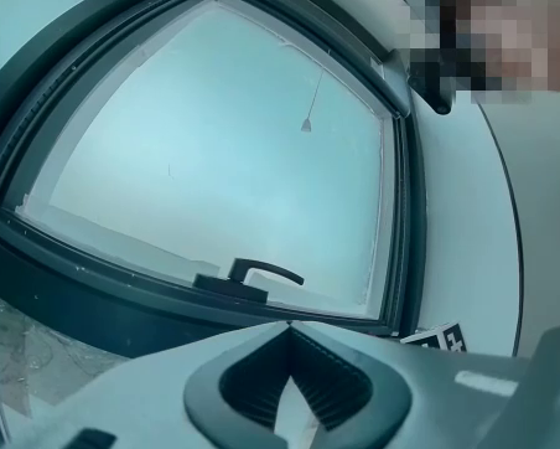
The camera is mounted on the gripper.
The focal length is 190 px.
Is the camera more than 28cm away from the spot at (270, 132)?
Yes
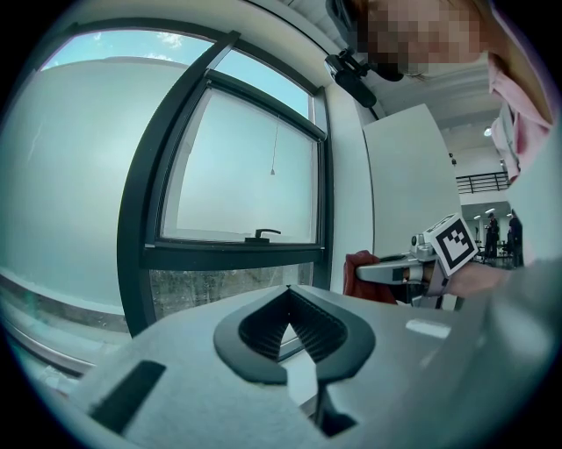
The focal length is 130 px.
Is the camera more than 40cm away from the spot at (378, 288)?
No
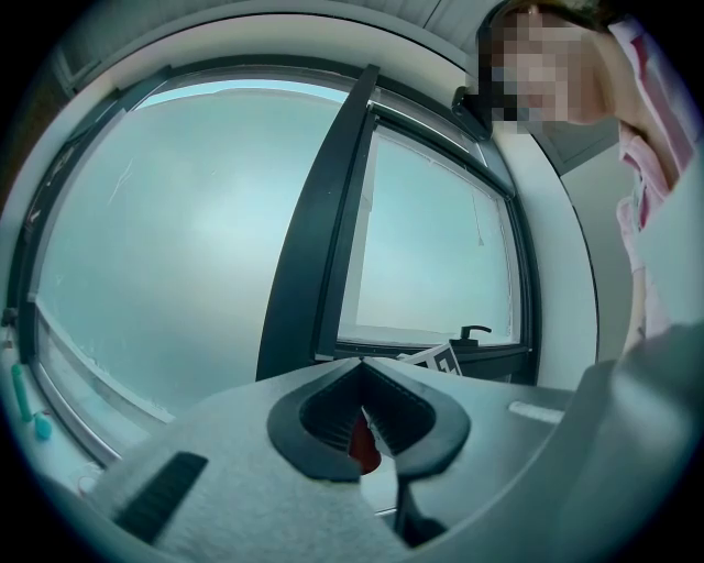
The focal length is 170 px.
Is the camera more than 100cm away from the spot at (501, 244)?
No
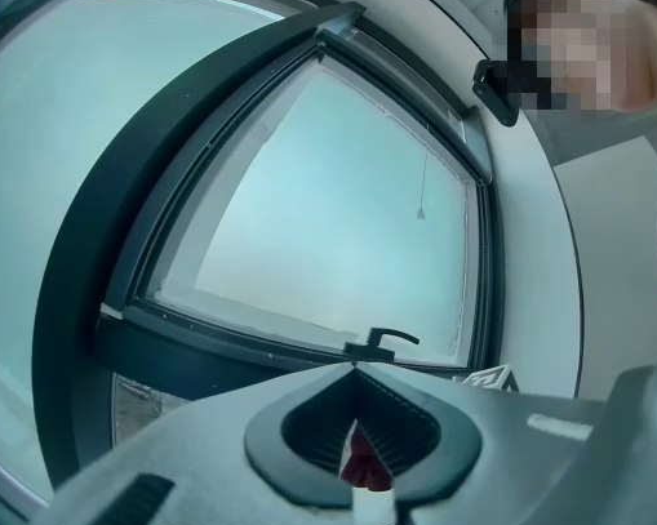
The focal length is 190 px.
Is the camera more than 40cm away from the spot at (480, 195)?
Yes
